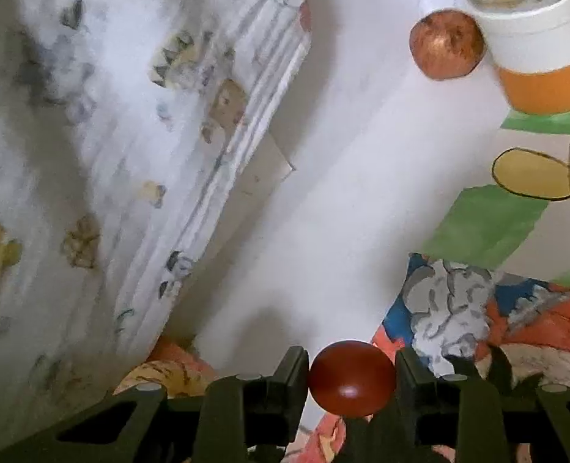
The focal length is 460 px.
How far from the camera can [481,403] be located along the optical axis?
0.254ft

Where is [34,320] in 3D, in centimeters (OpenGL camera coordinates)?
(-15.5, -5.1, -24.6)

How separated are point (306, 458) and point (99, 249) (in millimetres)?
178

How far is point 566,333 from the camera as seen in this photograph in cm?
18.4

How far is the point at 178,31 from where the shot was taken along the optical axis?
0.837 ft

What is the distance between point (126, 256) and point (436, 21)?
0.32 m

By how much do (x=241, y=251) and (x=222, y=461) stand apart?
0.998ft

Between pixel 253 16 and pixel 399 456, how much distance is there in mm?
281

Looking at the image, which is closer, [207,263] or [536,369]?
[536,369]

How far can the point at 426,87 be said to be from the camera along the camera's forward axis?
0.40 meters

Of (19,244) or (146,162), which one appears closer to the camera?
(19,244)

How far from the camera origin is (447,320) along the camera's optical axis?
0.24 m

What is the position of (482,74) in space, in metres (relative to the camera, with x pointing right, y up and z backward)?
(0.172, 0.143, -0.364)

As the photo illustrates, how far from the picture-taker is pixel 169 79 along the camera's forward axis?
0.26 m

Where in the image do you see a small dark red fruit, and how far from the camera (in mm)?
(352, 377), 137 mm

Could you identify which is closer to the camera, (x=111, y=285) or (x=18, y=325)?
(x=18, y=325)

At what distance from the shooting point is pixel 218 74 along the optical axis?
28.0 cm

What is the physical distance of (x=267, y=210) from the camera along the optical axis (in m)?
0.37

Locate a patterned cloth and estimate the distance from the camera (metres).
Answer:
[40,104], 0.236 metres
